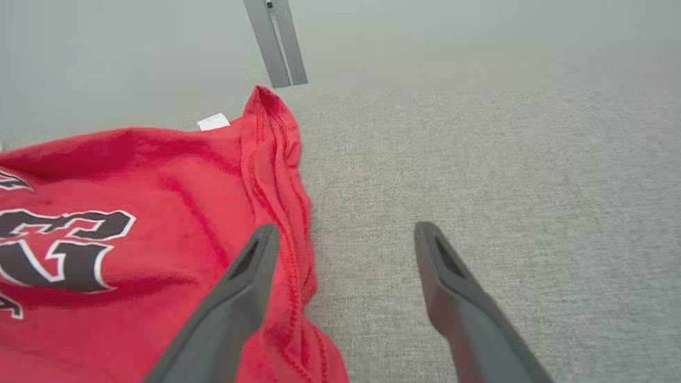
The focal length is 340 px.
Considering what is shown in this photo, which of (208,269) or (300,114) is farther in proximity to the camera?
(300,114)

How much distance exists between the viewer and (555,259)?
6.47 inches

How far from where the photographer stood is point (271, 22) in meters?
0.641

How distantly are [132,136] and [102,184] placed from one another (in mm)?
42

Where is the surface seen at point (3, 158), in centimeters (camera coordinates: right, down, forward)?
(-24.0, -2.4, 23.3)

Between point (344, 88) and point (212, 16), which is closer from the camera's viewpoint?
point (344, 88)

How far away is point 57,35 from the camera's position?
681 millimetres

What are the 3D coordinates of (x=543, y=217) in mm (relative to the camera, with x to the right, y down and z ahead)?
(108, 14, 184)

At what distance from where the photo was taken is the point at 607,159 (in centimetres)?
20.9

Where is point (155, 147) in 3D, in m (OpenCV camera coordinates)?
(-0.141, -0.034, 0.260)

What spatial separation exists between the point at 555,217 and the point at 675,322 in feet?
0.214

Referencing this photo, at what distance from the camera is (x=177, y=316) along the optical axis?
6.48 inches

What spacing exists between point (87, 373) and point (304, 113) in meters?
0.248

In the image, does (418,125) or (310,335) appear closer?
(310,335)

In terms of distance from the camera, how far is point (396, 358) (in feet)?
0.470

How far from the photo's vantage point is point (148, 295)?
177mm

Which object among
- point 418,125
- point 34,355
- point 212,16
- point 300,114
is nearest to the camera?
point 34,355

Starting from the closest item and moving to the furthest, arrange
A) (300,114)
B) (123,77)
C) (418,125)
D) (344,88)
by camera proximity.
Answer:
1. (418,125)
2. (300,114)
3. (344,88)
4. (123,77)

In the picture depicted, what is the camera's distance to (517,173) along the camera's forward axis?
21.1 cm

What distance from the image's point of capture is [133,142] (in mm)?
256

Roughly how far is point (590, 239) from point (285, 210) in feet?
0.518

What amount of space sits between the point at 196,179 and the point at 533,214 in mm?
209

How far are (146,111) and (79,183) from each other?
608 mm
